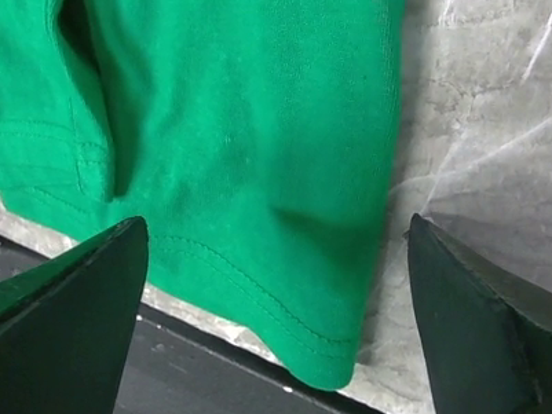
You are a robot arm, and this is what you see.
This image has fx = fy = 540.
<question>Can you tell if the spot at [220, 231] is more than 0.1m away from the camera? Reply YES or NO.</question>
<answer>YES</answer>
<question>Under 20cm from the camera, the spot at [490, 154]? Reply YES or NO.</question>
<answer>YES</answer>
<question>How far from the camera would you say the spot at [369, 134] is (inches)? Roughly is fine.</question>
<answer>Approx. 5in</answer>
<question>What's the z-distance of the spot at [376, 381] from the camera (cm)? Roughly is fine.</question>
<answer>Approx. 18cm</answer>
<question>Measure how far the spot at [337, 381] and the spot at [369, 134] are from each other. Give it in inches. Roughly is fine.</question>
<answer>Approx. 3in</answer>
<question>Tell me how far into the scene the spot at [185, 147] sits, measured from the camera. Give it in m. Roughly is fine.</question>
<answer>Approx. 0.17m</answer>
